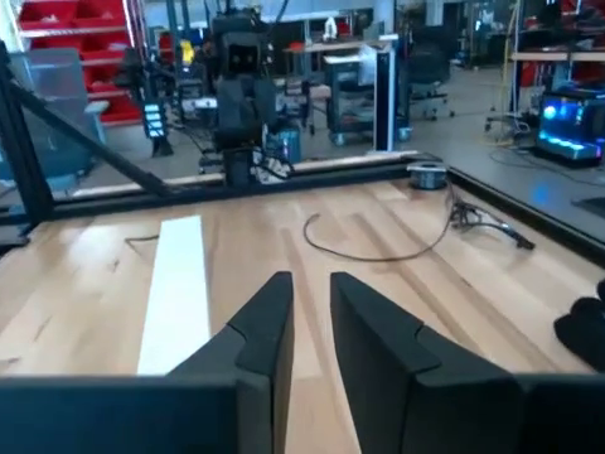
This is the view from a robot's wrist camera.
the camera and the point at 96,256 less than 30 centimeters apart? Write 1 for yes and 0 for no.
0
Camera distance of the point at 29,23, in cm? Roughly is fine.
310 centimeters
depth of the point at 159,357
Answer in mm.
339 millimeters
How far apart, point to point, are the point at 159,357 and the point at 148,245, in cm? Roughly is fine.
24 centimeters
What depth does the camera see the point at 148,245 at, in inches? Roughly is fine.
21 inches
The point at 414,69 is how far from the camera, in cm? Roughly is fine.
365 centimeters
